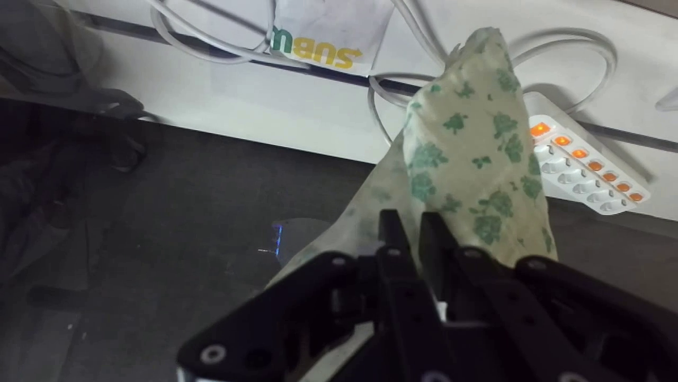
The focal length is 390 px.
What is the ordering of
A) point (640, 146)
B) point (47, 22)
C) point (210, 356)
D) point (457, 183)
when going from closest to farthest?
point (210, 356)
point (457, 183)
point (47, 22)
point (640, 146)

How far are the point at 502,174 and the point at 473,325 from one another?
0.091 m

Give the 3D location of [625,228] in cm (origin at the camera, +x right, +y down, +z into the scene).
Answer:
(53.4, 6.6, 72.9)

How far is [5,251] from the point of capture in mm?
528

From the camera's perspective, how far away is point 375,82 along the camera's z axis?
0.478 metres

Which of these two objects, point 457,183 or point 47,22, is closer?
point 457,183

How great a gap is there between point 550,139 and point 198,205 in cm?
48.8

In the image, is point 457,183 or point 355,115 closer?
point 457,183

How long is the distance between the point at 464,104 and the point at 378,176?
0.052 metres

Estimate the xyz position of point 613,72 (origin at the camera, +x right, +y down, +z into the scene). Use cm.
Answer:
(31.2, -13.8, 44.5)

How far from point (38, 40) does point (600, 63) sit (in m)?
0.666

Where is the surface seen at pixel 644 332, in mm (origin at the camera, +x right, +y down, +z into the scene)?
(74, 34, 94)

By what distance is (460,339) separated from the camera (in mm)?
91

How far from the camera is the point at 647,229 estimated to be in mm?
728

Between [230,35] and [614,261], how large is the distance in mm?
739

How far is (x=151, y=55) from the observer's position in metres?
0.485

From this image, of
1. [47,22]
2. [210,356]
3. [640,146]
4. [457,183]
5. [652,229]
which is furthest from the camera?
[652,229]

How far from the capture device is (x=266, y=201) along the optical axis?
0.596 m

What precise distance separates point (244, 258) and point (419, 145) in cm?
44.7

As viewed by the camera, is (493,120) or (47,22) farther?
(47,22)

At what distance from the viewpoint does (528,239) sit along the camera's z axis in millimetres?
168

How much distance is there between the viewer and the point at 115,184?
56.1 cm

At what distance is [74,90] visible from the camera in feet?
1.789
